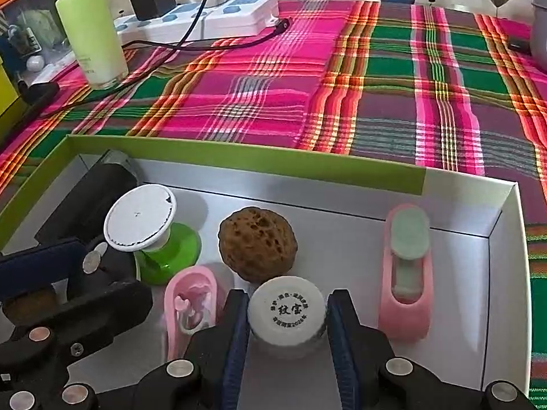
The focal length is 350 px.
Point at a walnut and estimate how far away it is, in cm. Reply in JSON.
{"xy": [257, 240], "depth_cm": 12.8}
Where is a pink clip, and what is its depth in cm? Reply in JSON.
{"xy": [187, 315], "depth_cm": 12.1}
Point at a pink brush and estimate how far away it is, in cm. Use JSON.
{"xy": [406, 299], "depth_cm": 11.0}
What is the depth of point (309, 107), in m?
0.220
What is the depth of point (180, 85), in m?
0.264
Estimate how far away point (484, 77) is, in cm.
22.8
